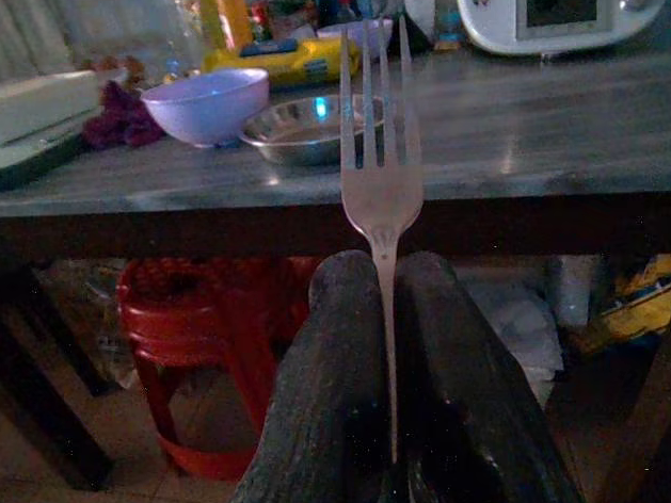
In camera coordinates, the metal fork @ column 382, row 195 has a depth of 0.115 m.
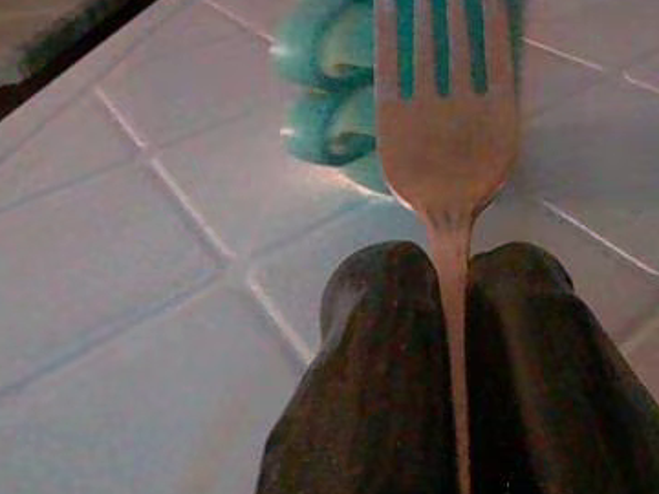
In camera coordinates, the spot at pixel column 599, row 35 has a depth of 0.368 m.
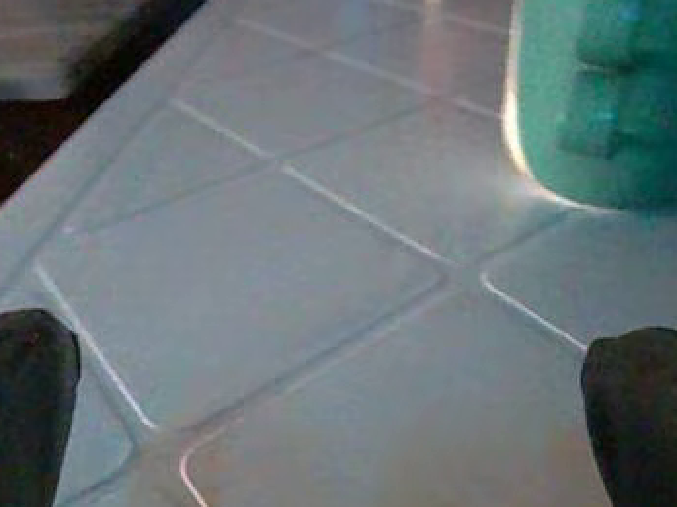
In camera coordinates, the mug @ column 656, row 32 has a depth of 0.228 m.
